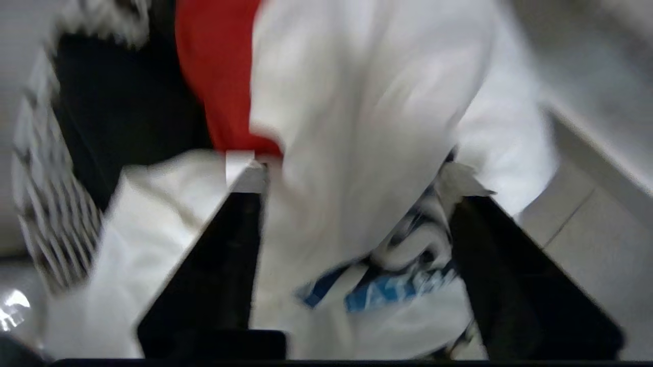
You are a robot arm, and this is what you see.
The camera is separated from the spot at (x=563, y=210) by 58 cm.
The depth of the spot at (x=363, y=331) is 21 cm.
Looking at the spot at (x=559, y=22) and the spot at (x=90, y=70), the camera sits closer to the spot at (x=90, y=70).
